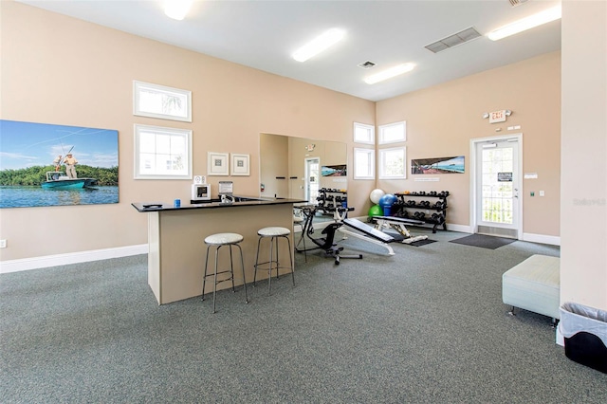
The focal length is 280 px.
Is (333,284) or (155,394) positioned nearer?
(155,394)

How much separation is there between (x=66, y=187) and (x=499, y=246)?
7.95m

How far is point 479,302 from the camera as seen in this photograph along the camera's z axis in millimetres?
3064

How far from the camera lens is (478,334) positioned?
243 centimetres

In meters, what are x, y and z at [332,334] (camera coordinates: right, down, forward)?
(0.26, 1.17, 2.44)

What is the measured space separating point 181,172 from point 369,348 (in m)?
4.76

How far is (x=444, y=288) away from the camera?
3.46 metres

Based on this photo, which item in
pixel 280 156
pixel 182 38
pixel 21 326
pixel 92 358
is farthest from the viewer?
pixel 280 156

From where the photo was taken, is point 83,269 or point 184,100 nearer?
point 83,269

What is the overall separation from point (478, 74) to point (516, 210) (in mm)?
3364

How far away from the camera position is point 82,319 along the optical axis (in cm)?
273

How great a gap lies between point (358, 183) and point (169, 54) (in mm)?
5943

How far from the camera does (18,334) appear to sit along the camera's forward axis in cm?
246

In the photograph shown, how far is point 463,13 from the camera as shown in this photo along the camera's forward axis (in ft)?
14.3

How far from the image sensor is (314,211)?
513cm

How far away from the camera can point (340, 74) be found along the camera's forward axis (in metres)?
6.75

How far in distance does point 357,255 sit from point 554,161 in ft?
15.3

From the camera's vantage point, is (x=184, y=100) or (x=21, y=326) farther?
(x=184, y=100)

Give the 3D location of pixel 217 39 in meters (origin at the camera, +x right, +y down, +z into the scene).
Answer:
(-1.58, -2.99, 5.09)

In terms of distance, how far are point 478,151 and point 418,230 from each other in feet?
8.07

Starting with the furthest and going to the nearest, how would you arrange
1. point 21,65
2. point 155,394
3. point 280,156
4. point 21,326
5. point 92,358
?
point 280,156, point 21,65, point 21,326, point 92,358, point 155,394

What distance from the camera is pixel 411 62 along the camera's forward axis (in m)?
6.11

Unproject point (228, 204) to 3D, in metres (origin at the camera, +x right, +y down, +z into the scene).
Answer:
(-0.90, 0.03, 3.31)
